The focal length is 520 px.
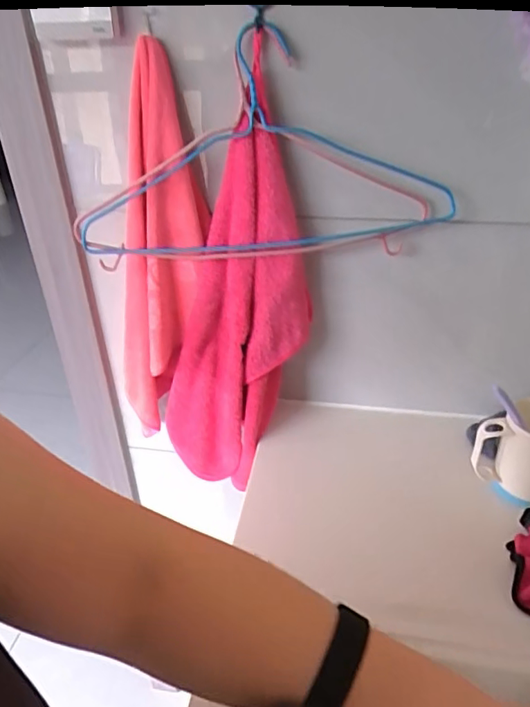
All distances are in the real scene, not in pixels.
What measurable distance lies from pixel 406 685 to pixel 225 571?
0.420 feet

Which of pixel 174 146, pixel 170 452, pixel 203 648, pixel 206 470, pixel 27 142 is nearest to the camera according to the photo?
pixel 203 648

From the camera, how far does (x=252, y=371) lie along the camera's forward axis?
0.661 m

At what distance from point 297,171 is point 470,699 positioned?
1.590ft

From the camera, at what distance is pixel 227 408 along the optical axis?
2.273 ft

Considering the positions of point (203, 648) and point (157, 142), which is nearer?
point (203, 648)

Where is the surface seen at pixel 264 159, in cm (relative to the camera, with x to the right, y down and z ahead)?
(0.0, -21.1, 56.4)

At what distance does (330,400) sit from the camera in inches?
30.91

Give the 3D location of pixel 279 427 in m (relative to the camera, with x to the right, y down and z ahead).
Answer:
(0.021, 0.103, 0.723)

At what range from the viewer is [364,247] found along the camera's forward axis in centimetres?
60.6

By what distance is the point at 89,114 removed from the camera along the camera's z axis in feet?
2.288

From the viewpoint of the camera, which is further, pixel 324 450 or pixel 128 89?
pixel 324 450

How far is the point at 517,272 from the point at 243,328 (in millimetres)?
341

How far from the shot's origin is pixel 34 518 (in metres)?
0.270

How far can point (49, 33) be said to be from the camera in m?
0.577

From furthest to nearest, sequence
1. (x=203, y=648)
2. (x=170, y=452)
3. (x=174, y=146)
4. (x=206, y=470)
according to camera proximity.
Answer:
(x=170, y=452)
(x=206, y=470)
(x=174, y=146)
(x=203, y=648)

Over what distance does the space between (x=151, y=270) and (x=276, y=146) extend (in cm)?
20.6

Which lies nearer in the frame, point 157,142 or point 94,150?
point 157,142

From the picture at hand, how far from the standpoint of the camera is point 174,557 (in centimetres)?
30.5

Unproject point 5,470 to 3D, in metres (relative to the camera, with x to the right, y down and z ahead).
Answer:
(-0.130, 0.059, 0.259)

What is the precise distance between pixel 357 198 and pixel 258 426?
316 mm

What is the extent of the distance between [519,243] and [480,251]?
4.3 cm

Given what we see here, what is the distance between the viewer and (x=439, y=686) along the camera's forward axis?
1.023 ft
